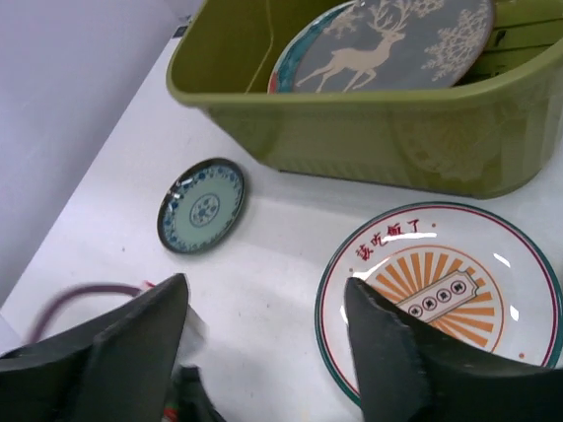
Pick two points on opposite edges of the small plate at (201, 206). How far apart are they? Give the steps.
True size ≈ 15.0 cm
Opposite edges: (166, 247), (237, 165)
Size in the image = √((237 - 166)² + (247 - 165)²) = 108 px
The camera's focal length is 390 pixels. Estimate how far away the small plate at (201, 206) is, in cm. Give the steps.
Depth = focal length × true size / size in the image = 390 × 15.0 / 108 = 54.2 cm
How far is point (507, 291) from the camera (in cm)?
31.2
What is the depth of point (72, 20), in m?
0.72
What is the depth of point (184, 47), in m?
0.42
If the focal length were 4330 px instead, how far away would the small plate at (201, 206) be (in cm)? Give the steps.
Depth = focal length × true size / size in the image = 4330 × 15.0 / 108 = 601.4 cm
